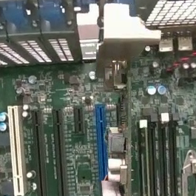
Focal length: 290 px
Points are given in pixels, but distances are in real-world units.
The straight-line distance between the spot at 137,190 and the spot at 148,116 is 2.9 inches.
From the spot at 16,37 to the spot at 62,75 it is 4.2 inches.
In camera coordinates, the spot at 62,75 has a depth of 11.3 inches.
In camera coordinates, the spot at 137,190 has a depth of 11.0 inches.
The z-distance from the camera to the spot at 68,173 is 11.0 inches.
Going straight from the spot at 142,193 to the spot at 92,54 covers 5.6 inches.
Looking at the spot at 16,37 and the spot at 148,116, what sits nearer the lens is the spot at 16,37.
The spot at 142,193 appears at a camera distance of 11.0 inches.
